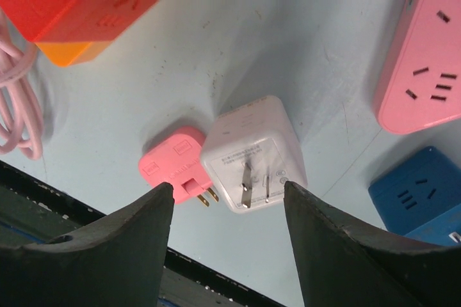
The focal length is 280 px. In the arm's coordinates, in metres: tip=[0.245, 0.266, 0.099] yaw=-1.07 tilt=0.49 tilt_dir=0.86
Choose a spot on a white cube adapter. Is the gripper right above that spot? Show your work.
White cube adapter: pixel (251, 159)
Spot straight below the gripper: (235, 165)
Offset right in the image ≈ 0.010 m
Offset up in the image ≈ 0.005 m
Image right, in the arm's axes = (cos(yaw), sin(yaw)) = (cos(-1.07), sin(-1.07)) = (0.480, -0.877)
Image up, in the arm's axes = (-sin(yaw), cos(yaw)) = (0.877, 0.480)
Move = offset right * image right + offset up * image up = 0.010 * (0.480, -0.877) + 0.005 * (0.877, 0.480) = (0.009, -0.006) m
Goal = tip + move = (0.245, 0.266) + (0.009, -0.006) = (0.254, 0.260) m
Length of the move = sqrt(0.009^2 + (-0.006)^2) = 0.011 m
Lined up (within 0.02 m)? 0.011 < 0.02, so yes
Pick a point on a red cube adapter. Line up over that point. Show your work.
Red cube adapter: pixel (169, 164)
Spot straight below the gripper: (235, 165)
Offset right in the image ≈ -0.064 m
Offset up in the image ≈ -0.027 m
Image right, in the arm's axes = (cos(yaw), sin(yaw)) = (cos(-1.07), sin(-1.07)) = (0.480, -0.877)
Image up, in the arm's axes = (-sin(yaw), cos(yaw)) = (0.877, 0.480)
Move = offset right * image right + offset up * image up = -0.064 * (0.480, -0.877) + (-0.027) * (0.877, 0.480) = (-0.054, 0.043) m
Goal = tip + move = (0.245, 0.266) + (-0.054, 0.043) = (0.191, 0.309) m
Length of the move = sqrt((-0.054)^2 + 0.043^2) = 0.069 m
Lined up already (within 0.02 m)? 0.069 >= 0.02, so no
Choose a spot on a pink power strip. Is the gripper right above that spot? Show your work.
Pink power strip: pixel (438, 81)
Spot straight below the gripper: (235, 165)
Offset right in the image ≈ 0.113 m
Offset up in the image ≈ 0.051 m
Image right, in the arm's axes = (cos(yaw), sin(yaw)) = (cos(-1.07), sin(-1.07)) = (0.480, -0.877)
Image up, in the arm's axes = (-sin(yaw), cos(yaw)) = (0.877, 0.480)
Move = offset right * image right + offset up * image up = 0.113 * (0.480, -0.877) + 0.051 * (0.877, 0.480) = (0.099, -0.075) m
Goal = tip + move = (0.245, 0.266) + (0.099, -0.075) = (0.344, 0.191) m
Length of the move = sqrt(0.099^2 + (-0.075)^2) = 0.124 m
Lined up (within 0.02 m)? 0.124 >= 0.02, so no
